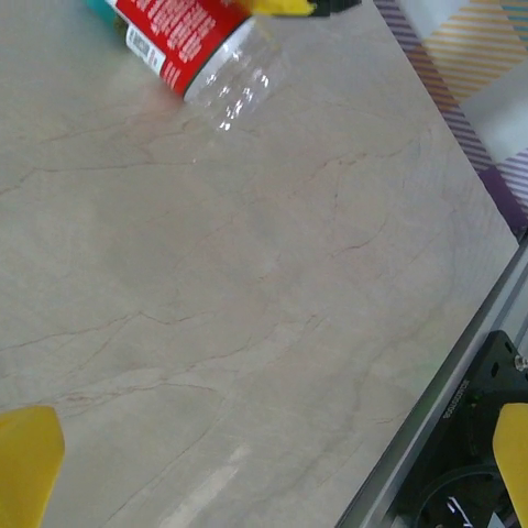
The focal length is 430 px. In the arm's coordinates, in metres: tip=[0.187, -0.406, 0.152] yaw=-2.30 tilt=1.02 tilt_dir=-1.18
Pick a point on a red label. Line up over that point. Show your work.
Red label: pixel (188, 30)
Where the gripper would land: (107, 443)
Offset right in the picture ≈ -0.004 m
Offset up in the picture ≈ 0.201 m
Picture right, in the arm's axes = (cos(yaw), sin(yaw)) = (cos(-2.30), sin(-2.30)) = (-0.666, -0.746)
Picture up, in the arm's axes = (-sin(yaw), cos(yaw)) = (0.746, -0.666)
Move = offset right × picture right + offset up × picture up = -0.004 × (-0.666, -0.746) + 0.201 × (0.746, -0.666) = (0.153, -0.131) m
Target = tip + move = (0.187, -0.406) + (0.153, -0.131) = (0.340, -0.537) m
Length of the move = √(0.153² + (-0.131)²) = 0.201 m
Lined up before the move (within 0.02 m)? 0.201 ≥ 0.02, so no
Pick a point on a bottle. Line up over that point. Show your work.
Bottle: pixel (206, 46)
Where the gripper would land: (107, 443)
Offset right in the picture ≈ 0.007 m
Offset up in the picture ≈ 0.196 m
Picture right, in the arm's axes = (cos(yaw), sin(yaw)) = (cos(-2.30), sin(-2.30)) = (-0.666, -0.746)
Picture up, in the arm's axes = (-sin(yaw), cos(yaw)) = (0.746, -0.666)
Move = offset right × picture right + offset up × picture up = 0.007 × (-0.666, -0.746) + 0.196 × (0.746, -0.666) = (0.142, -0.136) m
Target = tip + move = (0.187, -0.406) + (0.142, -0.136) = (0.329, -0.542) m
Length of the move = √(0.142² + (-0.136)²) = 0.197 m
Lined up before the move (within 0.02 m)? 0.197 ≥ 0.02, so no
